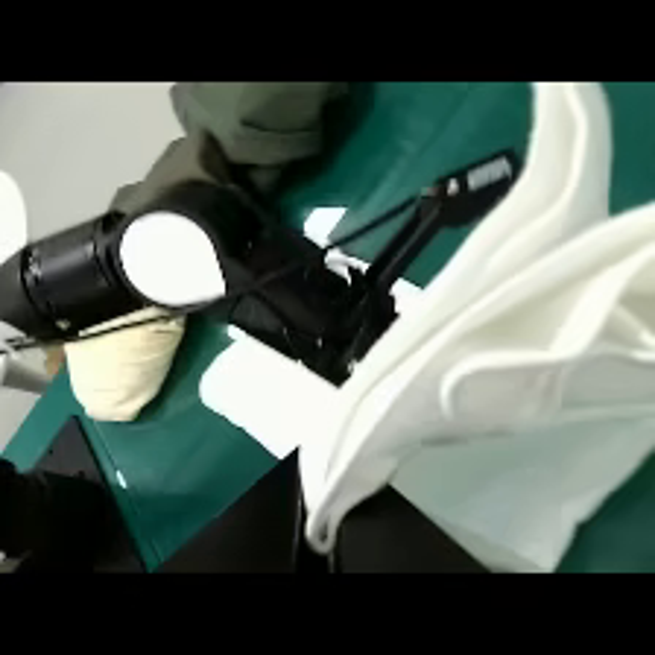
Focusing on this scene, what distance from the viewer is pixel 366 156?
1.988 feet

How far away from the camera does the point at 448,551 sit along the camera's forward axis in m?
0.113

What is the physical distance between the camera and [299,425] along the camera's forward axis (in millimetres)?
554

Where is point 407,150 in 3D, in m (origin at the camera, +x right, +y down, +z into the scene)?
(0.106, -0.183, 0.573)

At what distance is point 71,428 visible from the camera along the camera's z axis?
2.684 ft

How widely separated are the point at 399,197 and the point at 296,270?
0.795 ft

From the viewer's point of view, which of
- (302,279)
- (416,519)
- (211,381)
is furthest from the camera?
(211,381)

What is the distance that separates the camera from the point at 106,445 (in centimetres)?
76.4

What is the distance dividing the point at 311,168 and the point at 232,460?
29.1 centimetres

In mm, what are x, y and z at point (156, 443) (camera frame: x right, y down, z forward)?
(-135, 83, 705)

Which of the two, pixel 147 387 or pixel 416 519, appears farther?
pixel 147 387

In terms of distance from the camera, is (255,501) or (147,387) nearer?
(255,501)

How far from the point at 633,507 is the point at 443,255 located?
222 millimetres

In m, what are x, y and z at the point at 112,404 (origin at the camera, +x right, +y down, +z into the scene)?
(-0.188, 0.045, 0.732)

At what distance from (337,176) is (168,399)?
28.7 centimetres

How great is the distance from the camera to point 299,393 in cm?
56.3

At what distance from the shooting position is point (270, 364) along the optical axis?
0.594m

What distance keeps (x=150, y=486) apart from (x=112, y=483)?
6.8 cm

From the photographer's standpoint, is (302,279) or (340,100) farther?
(340,100)

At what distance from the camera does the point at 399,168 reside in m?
0.575

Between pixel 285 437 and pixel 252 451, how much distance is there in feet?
0.170

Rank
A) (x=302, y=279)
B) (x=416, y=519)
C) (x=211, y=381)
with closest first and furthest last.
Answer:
(x=416, y=519), (x=302, y=279), (x=211, y=381)

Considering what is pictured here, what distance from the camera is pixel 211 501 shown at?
0.626 meters
